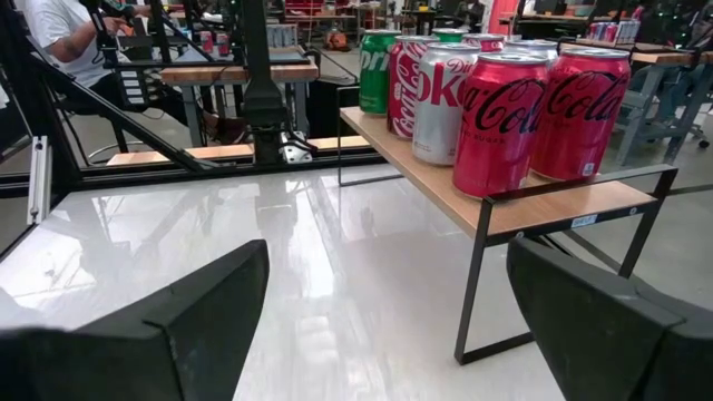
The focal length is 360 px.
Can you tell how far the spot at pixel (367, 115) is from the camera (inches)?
approx. 22.8 inches
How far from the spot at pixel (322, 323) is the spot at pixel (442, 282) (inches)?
approx. 6.4 inches
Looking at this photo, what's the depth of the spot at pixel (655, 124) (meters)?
approx. 2.960 meters
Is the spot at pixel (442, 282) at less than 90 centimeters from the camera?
yes
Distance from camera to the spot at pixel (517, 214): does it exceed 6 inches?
yes
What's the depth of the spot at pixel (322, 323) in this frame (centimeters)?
approx. 39.9 centimeters
